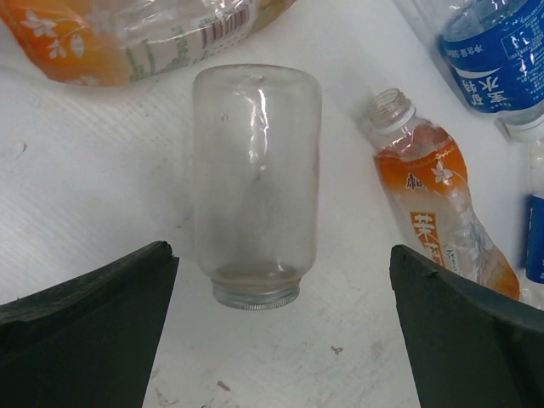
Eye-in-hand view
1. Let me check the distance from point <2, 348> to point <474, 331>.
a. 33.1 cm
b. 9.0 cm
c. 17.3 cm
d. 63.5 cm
b
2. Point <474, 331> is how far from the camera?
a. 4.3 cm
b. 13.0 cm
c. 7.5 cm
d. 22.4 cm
c
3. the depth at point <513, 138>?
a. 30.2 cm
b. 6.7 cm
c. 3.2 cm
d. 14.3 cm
a
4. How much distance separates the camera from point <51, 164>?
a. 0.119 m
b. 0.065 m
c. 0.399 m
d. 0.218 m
d
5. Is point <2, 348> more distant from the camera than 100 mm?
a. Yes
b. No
b
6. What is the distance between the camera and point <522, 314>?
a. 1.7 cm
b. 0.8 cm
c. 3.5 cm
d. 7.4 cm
d
